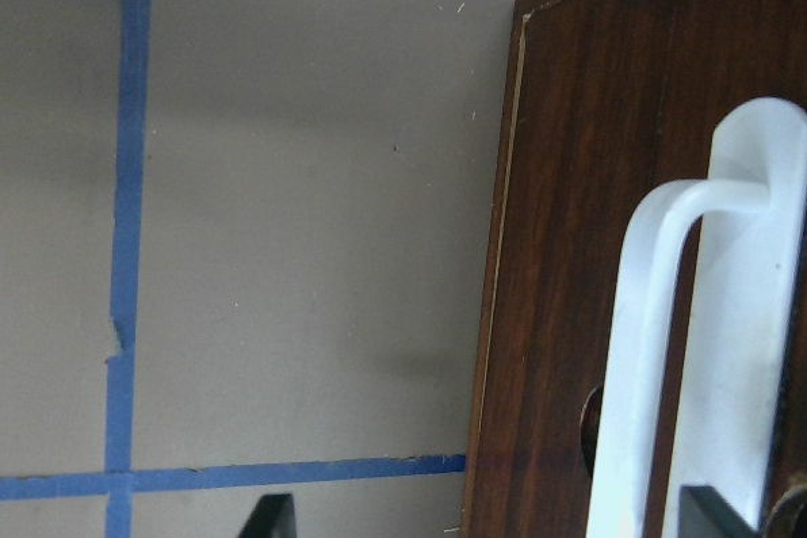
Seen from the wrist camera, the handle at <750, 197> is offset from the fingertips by 62 mm right.
